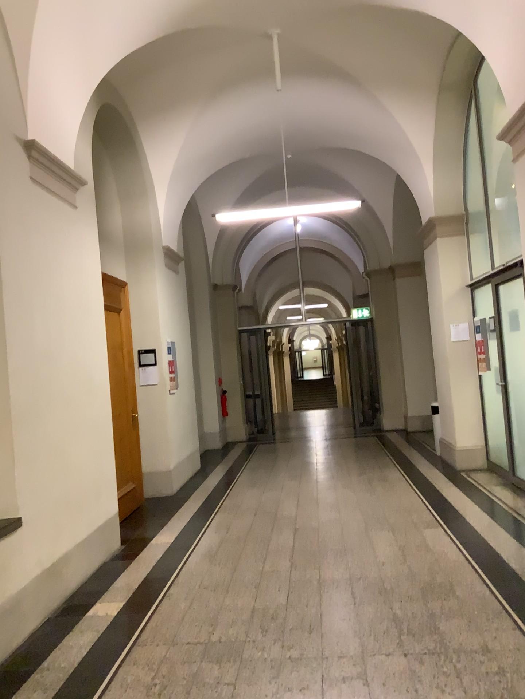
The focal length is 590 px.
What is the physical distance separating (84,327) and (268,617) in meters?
2.50

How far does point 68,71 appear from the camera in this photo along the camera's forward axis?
14.1 ft

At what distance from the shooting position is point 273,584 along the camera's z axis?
381cm

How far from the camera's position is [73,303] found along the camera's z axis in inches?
172

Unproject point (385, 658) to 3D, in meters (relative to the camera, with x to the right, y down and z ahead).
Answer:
(0.59, 1.50, 2.78)

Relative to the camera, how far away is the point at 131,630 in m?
3.30

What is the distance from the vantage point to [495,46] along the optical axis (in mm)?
4133

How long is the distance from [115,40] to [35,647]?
439cm

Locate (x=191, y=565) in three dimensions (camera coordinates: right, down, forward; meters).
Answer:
(-0.51, 1.63, 4.27)

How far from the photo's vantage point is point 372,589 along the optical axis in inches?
142

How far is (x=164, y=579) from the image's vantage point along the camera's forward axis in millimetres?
4051

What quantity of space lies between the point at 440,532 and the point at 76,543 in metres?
2.74

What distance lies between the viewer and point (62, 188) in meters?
4.34

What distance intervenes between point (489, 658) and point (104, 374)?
344cm

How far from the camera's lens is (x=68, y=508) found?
13.1ft

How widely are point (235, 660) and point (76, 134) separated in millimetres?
3789

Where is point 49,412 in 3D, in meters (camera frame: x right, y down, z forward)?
(-1.38, 0.46, 3.81)
